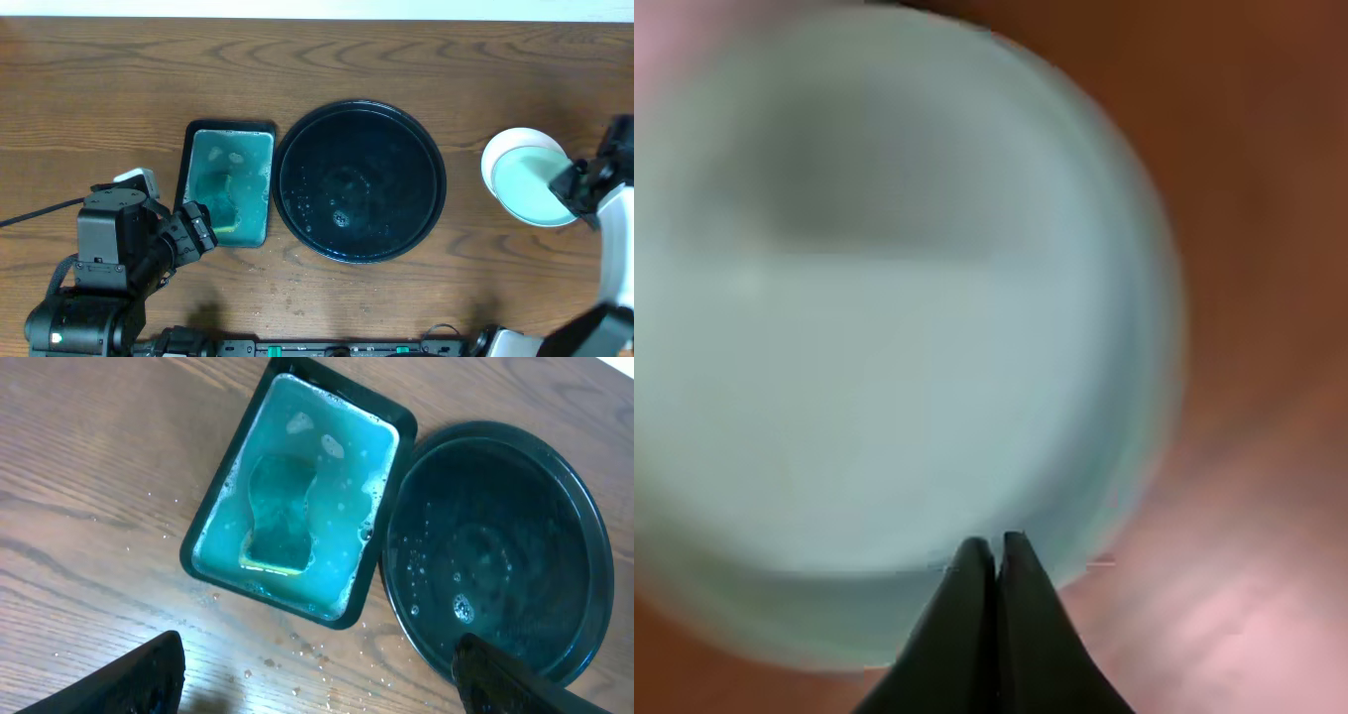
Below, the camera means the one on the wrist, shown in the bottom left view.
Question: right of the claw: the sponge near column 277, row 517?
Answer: no

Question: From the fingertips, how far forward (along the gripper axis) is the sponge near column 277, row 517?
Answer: 258 millimetres

